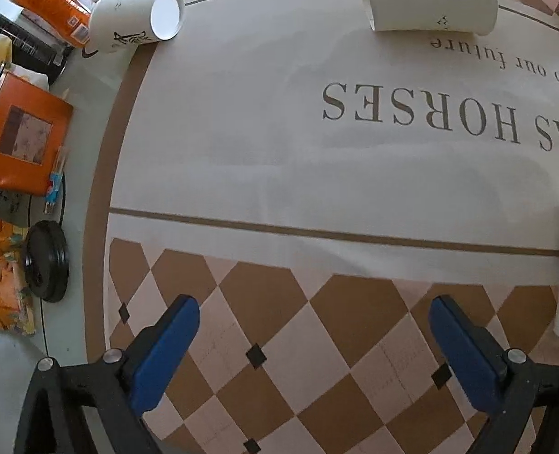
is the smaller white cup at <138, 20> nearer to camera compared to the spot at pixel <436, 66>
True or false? false
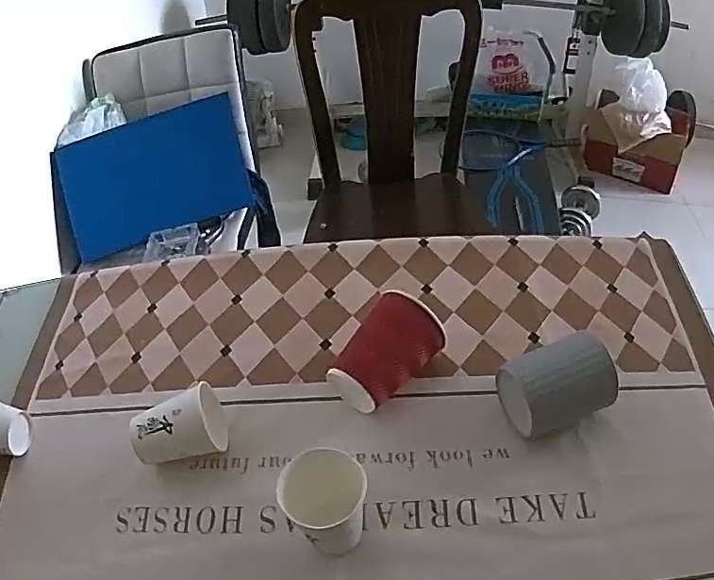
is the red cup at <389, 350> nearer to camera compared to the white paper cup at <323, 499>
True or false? false
